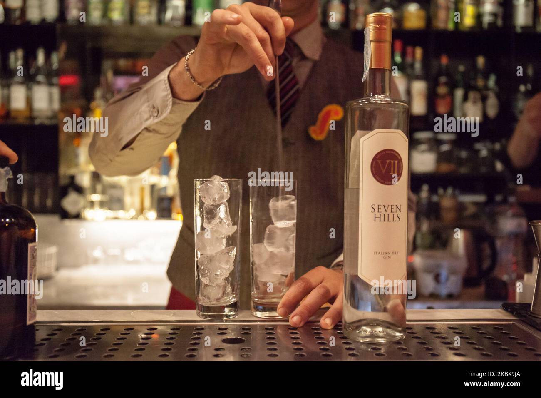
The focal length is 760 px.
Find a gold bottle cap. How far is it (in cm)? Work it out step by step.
Pixel: (380, 38)
Edge pixels: (378, 12), (381, 68)
Span in the image = sqrt((381 - 378)^2 + (68 - 12)^2) = 56 px
Actual span: about 4.9 cm
Depth = focal length * actual span / span in the image = 760 * 4.9 / 56 = 66.5 cm
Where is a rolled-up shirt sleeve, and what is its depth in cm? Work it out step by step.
Pixel: (140, 122)
Edge pixels: (105, 174), (183, 54)
Span in the image = sqrt((183 - 105)^2 + (174 - 54)^2) = 143 px
Actual span: about 19.1 cm
Depth = focal length * actual span / span in the image = 760 * 19.1 / 143 = 101.5 cm
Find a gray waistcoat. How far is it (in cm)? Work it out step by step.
Pixel: (256, 150)
Edge pixels: (191, 298), (338, 44)
Span in the image = sqrt((338 - 191)^2 + (298 - 44)^2) = 293 px
Actual span: about 46.5 cm
Depth = focal length * actual span / span in the image = 760 * 46.5 / 293 = 120.6 cm
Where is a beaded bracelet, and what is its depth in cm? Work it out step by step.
Pixel: (192, 77)
Edge pixels: (184, 58), (213, 89)
Span in the image = sqrt((213 - 184)^2 + (89 - 58)^2) = 42 px
Actual span: about 5.1 cm
Depth = focal length * actual span / span in the image = 760 * 5.1 / 42 = 92.3 cm
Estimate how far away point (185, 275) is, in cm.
121.5
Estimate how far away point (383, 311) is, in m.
0.700
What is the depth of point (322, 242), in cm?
119.6
